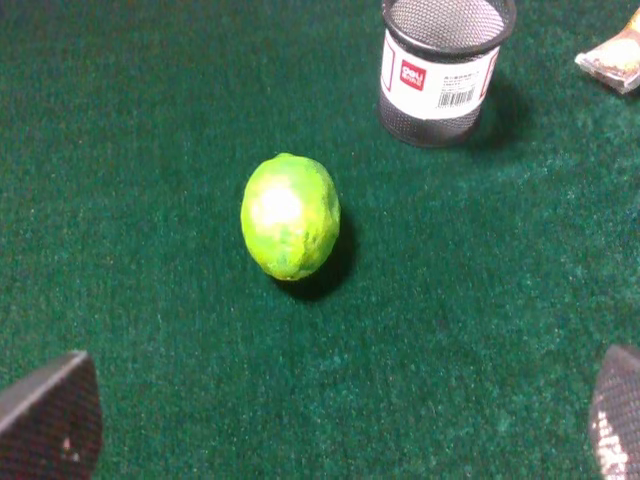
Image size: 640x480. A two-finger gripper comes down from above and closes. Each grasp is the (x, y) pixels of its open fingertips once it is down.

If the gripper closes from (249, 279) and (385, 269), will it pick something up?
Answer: No

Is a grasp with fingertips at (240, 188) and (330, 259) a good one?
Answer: Yes

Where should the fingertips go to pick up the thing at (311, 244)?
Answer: [[224, 228], [355, 219]]

